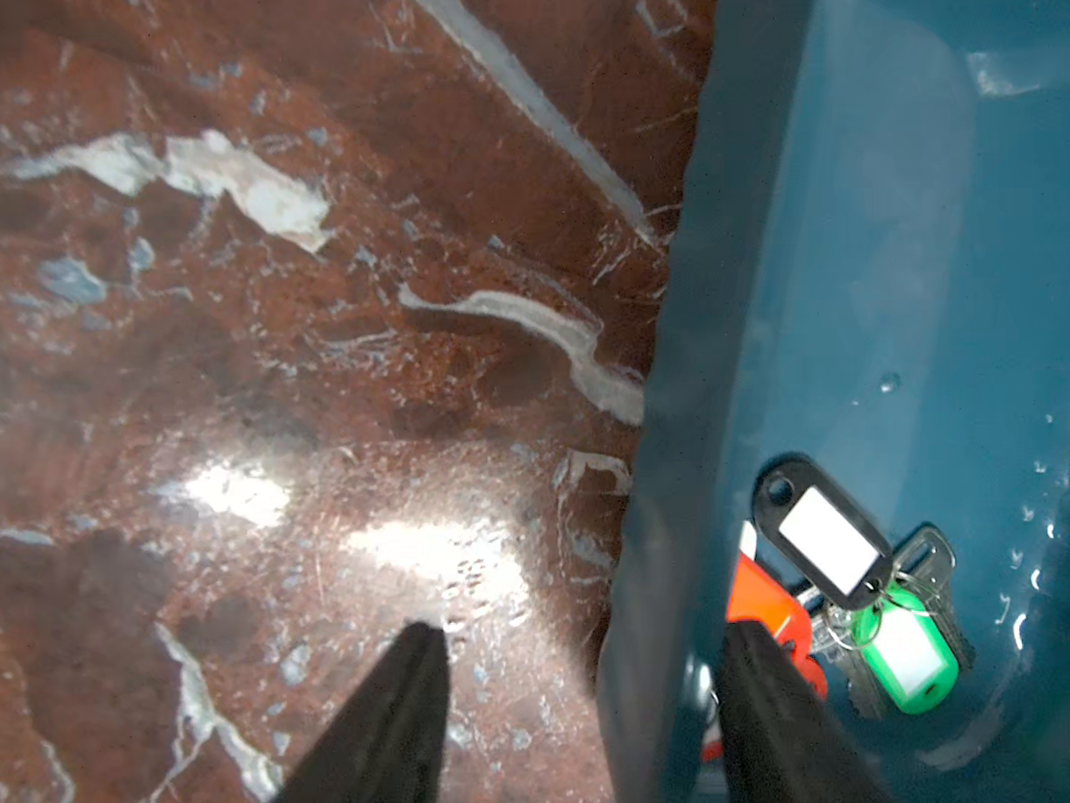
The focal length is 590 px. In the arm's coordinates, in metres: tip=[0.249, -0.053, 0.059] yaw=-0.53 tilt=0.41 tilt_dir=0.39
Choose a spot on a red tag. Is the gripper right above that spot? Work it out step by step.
Red tag: at (762, 597)
Where the gripper would land: (528, 510)
Error right in the image ≈ 0.061 m
Error up in the image ≈ -0.027 m
Image right, in the arm's axes = (cos(yaw), sin(yaw)) = (cos(-0.53), sin(-0.53)) = (0.863, -0.506)
Image up, in the arm's axes = (-sin(yaw), cos(yaw)) = (0.506, 0.863)
Move = error right * image right + error up * image up = 0.061 * (0.863, -0.506) + (-0.027) * (0.506, 0.863) = (0.039, -0.054) m
New position = tip + move = (0.249, -0.053) + (0.039, -0.054) = (0.288, -0.107) m
Distance to move = sqrt(0.039^2 + (-0.054)^2) = 0.067 m
Lined up (within 0.02 m)? 0.067 >= 0.02, so no
